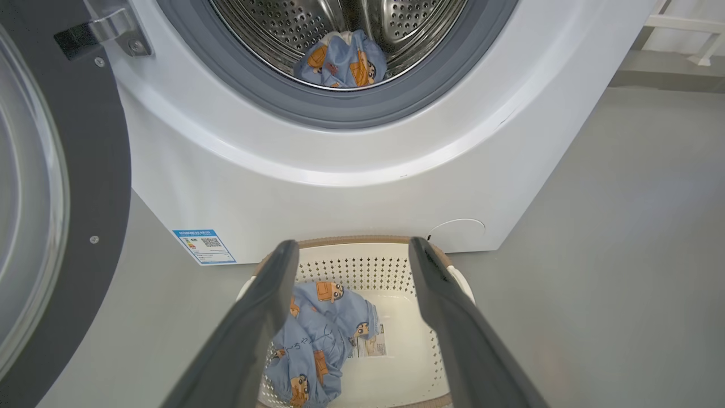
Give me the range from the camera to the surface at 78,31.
around 0.182 m

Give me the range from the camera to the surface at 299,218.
around 0.416 m

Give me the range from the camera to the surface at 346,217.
around 0.421 m

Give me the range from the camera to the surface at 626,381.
around 0.383 m

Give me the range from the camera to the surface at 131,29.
around 0.221 m

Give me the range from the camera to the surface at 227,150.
around 0.319 m

